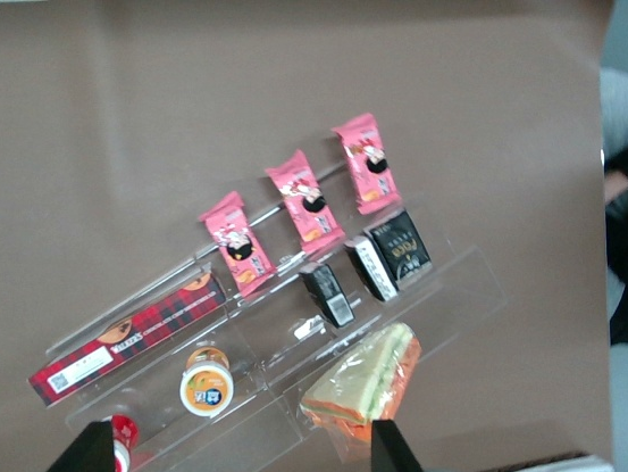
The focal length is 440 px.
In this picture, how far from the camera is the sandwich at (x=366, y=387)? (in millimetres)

Somewhere near 403 millimetres.

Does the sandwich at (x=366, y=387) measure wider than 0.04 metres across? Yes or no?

yes

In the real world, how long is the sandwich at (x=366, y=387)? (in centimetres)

close to 13.9 centimetres

